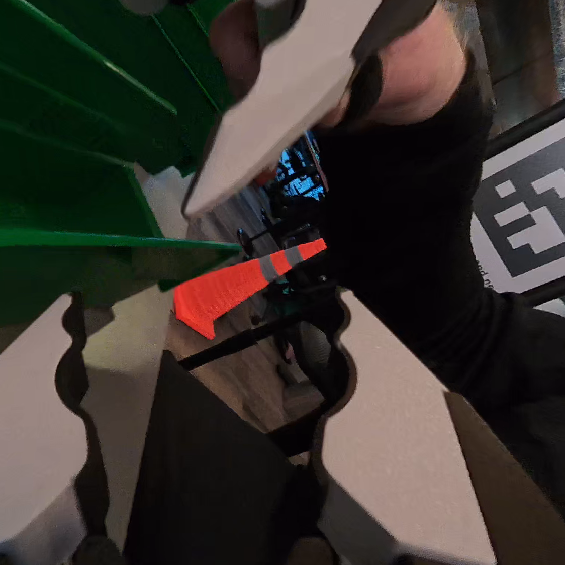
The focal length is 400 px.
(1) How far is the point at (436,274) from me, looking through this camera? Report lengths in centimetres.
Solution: 31.9
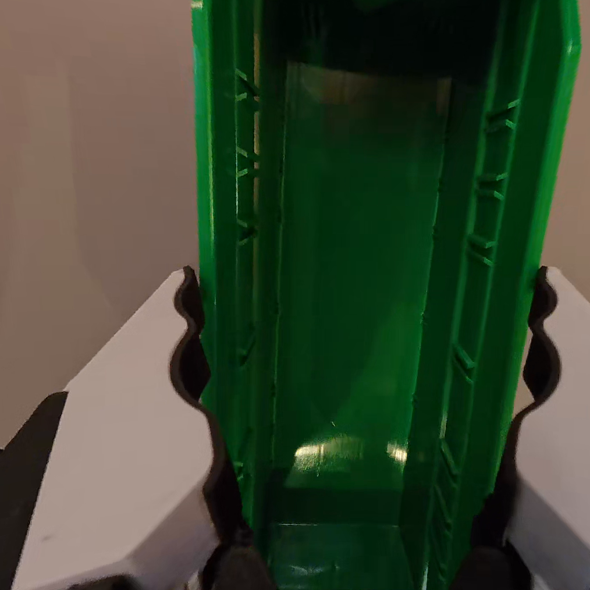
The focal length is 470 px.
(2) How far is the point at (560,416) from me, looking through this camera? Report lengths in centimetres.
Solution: 7.4
